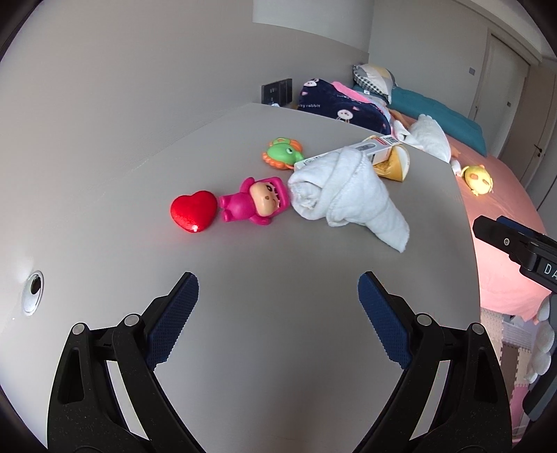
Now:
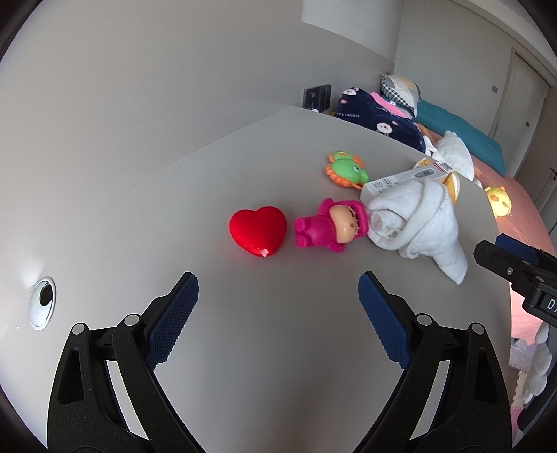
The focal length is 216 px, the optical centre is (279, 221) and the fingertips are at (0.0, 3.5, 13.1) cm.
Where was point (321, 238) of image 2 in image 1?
[241, 212]
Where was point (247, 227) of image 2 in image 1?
[182, 208]
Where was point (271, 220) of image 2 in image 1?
[200, 201]
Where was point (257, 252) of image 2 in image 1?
[189, 228]
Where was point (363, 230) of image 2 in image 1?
[284, 203]
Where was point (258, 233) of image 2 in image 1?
[189, 213]
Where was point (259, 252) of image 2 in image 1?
[190, 228]
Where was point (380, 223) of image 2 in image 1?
[296, 194]
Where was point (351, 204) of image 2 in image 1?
[271, 180]
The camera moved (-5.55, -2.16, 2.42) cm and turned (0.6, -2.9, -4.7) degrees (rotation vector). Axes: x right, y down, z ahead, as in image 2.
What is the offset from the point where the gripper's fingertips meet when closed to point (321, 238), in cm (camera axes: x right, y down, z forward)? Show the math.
Same point in image 1: (241, 212)
Lens distortion: small
With the camera's turn undone = (241, 212) rotated by (-0.6, 2.9, 4.7) degrees = (253, 212)
Parallax in x = 253 − 321 = -68 px
Pixels from centre = 253 − 279 = -26 px
Depth = (focal length × move right − pixels from centre × move ahead) ÷ parallax = (216 × (-5.55) − (-26) × 2.42) ÷ (-68) = (-1198.8 − (-62.92)) ÷ (-68) = -1135.88 ÷ (-68) = 16.7 cm
Right of the camera = (x − centre x) × depth ÷ focal length = (321 − 279) × 16.7 ÷ 216 = 3.2 cm
Down from the camera = (y − centre y) × depth ÷ focal length = (238 − 221) × 16.7 ÷ 216 = 1.3 cm
From the fingertips = (right, down, depth) − fingertips = (3.2, 1.3, 16.7) − (0.0, 3.5, 13.1) = (3.2, -2.2, 3.6) cm
Between the fingers? no
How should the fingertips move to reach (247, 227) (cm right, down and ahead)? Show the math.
Same point in image 1: (182, 208)
Lens distortion: too large to triangulate
Depth ≈ 16.8 cm
Right of the camera = (x − centre x) × depth ÷ focal length = (247 − 279) × 16.8 ÷ 216 = -2.5 cm
Down from the camera = (y − centre y) × depth ÷ focal length = (227 − 221) × 16.8 ÷ 216 = 0.5 cm
From the fingertips = (right, down, depth) − fingertips = (-2.5, 0.5, 16.8) − (0.0, 3.5, 13.1) = (-2.5, -3.0, 3.7) cm
Between the fingers? no
